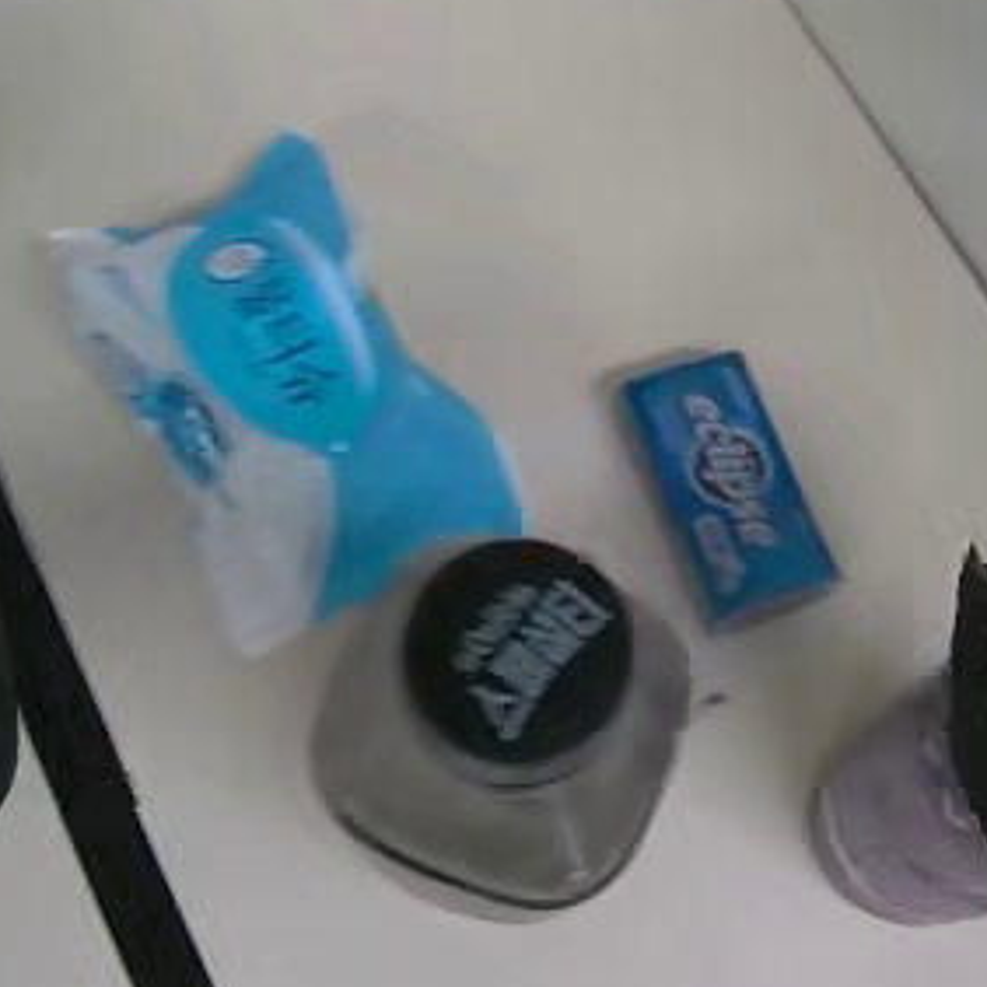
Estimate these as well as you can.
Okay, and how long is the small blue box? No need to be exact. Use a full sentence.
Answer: The real-world length of the small blue box comes to approximately 8 cm.
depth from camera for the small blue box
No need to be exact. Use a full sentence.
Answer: From the look of it, the small blue box is 39 cm from the camera.
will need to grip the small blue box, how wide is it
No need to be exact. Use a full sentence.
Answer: The small blue box is roughly 4 cm across.
